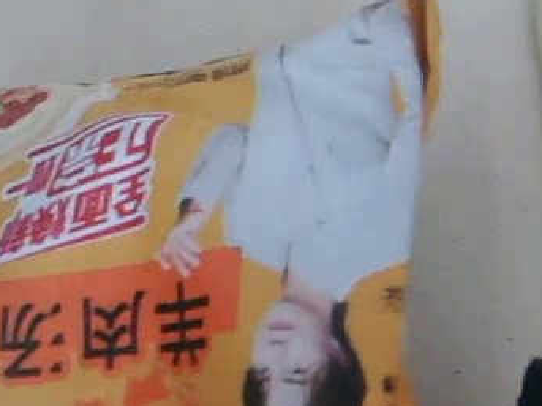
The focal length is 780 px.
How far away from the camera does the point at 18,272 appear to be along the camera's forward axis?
16.9 cm

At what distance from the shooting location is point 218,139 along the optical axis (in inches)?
6.20

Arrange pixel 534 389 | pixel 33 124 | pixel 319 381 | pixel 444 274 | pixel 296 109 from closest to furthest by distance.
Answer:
pixel 534 389 < pixel 319 381 < pixel 296 109 < pixel 33 124 < pixel 444 274

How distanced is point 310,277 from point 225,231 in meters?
0.020

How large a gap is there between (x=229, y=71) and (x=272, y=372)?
0.218ft

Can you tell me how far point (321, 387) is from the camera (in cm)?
13.1

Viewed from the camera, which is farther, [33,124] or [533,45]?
[533,45]

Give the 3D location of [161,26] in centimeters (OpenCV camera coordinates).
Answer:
(-3.7, -5.9, 26.1)

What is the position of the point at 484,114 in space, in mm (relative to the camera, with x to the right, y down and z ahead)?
(71, -30, 262)

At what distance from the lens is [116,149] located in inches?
6.62

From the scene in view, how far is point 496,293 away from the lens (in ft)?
0.813

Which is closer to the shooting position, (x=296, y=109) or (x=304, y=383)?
(x=304, y=383)

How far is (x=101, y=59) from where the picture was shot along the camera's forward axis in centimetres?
25.6

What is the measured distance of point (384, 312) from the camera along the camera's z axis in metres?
0.132

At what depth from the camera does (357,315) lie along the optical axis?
0.436ft

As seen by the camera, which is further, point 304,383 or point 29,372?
point 29,372

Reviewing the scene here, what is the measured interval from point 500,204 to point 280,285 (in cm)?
13.7

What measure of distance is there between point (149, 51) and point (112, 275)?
12.0 cm

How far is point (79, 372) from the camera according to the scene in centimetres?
15.7

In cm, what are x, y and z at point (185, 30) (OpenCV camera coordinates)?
(-2.9, -5.8, 26.1)

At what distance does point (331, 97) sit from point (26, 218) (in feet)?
0.241

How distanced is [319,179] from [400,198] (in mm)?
16

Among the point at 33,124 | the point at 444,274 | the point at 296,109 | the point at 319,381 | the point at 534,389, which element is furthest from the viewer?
the point at 444,274
